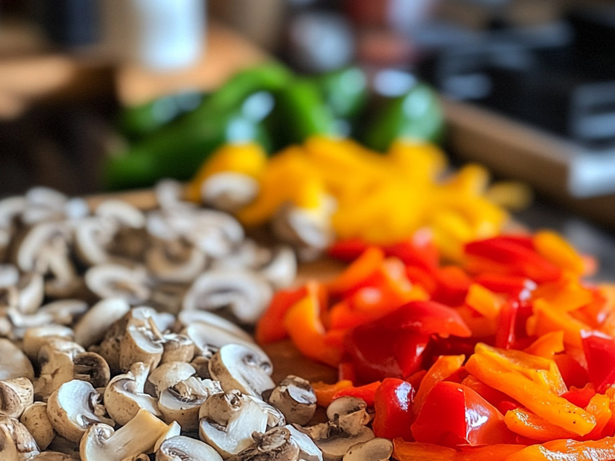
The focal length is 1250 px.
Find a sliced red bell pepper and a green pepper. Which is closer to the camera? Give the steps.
Sliced red bell pepper: pixel (460, 419), depth: about 52.0 cm
Green pepper: pixel (406, 119), depth: about 94.7 cm
Depths: 52.0 < 94.7
Answer: sliced red bell pepper
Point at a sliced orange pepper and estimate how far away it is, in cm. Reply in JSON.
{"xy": [313, 329], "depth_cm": 62.8}
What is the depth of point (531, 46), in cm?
99.6
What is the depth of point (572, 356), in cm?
57.6
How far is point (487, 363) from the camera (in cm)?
55.1
